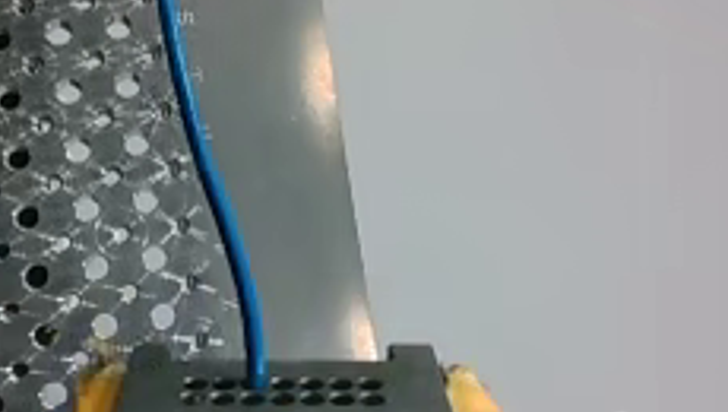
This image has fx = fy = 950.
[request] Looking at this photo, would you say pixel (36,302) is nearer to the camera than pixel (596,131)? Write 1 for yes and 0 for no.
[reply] 1
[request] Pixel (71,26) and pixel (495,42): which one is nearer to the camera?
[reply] pixel (71,26)
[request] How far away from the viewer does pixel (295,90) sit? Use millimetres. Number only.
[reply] 335
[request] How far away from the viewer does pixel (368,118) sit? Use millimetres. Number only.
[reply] 347
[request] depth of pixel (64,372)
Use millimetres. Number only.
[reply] 303
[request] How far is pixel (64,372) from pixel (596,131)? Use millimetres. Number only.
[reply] 214
